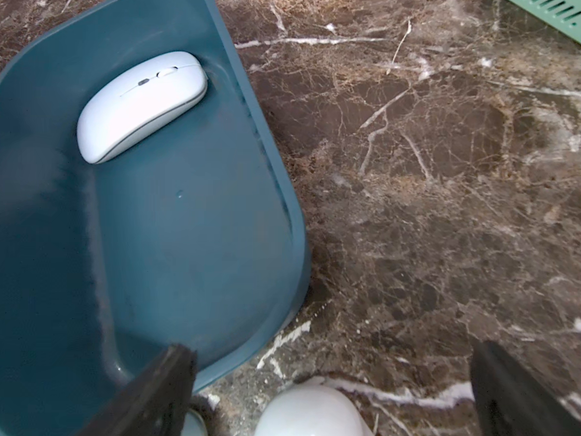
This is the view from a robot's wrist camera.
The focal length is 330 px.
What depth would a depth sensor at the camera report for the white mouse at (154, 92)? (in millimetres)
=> 248 mm.
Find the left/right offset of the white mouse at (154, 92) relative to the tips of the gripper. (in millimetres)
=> 133 mm left.
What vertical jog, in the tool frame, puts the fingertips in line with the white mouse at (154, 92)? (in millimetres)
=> 31 mm up.
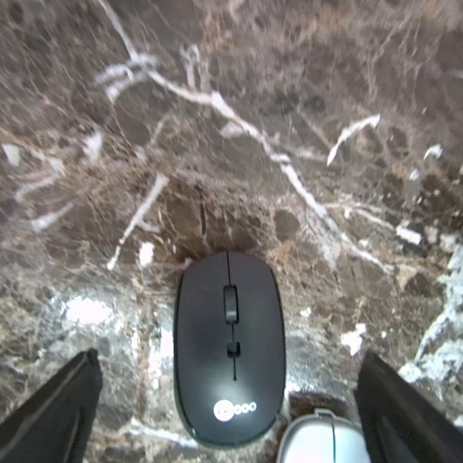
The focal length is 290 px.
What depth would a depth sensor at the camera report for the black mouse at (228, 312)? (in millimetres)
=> 143 mm.
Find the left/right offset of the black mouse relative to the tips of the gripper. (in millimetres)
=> 1 mm right.
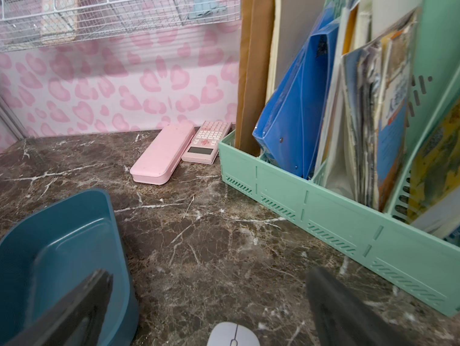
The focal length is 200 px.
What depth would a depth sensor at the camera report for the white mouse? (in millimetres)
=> 224 mm.
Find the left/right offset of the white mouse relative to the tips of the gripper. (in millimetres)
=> 25 mm right.
